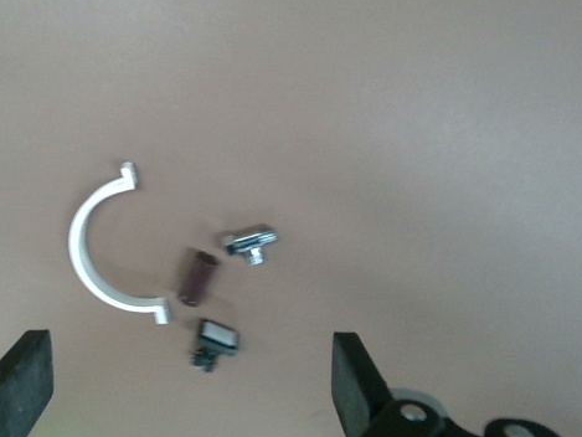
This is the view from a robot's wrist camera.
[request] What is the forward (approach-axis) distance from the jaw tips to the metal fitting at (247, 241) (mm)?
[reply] 393 mm
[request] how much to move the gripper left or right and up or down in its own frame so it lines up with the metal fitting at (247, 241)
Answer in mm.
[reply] 39 mm right, then 46 mm down
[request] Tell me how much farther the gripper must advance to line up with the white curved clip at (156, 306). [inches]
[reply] 16.0 in
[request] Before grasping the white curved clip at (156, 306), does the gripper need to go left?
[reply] Yes
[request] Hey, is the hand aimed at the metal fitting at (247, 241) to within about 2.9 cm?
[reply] No
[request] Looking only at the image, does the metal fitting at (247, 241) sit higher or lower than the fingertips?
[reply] Higher
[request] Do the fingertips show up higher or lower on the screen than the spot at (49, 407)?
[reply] Higher
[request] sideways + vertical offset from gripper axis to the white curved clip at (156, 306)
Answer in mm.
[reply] 69 mm left, then 128 mm down
